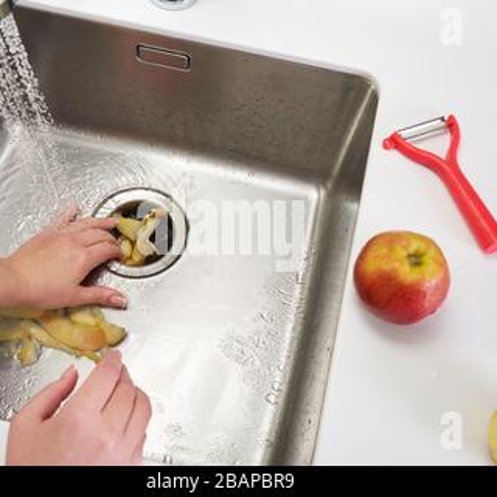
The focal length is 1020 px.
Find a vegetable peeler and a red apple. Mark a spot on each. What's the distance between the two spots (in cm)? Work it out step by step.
Vegetable peeler: pixel (451, 177), depth: about 86.4 cm
Red apple: pixel (401, 277), depth: about 77.8 cm
Offset in the image plane: about 10.0 cm
Depth offset = 86.4 - 77.8 = 8.6 cm
Straight-line distance = sqrt(offset in the image plane^2 + depth offset^2) = sqrt(10.0^2 + 8.6^2) = 13.2 cm
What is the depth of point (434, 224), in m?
0.849
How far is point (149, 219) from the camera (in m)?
1.049
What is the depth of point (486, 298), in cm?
82.0
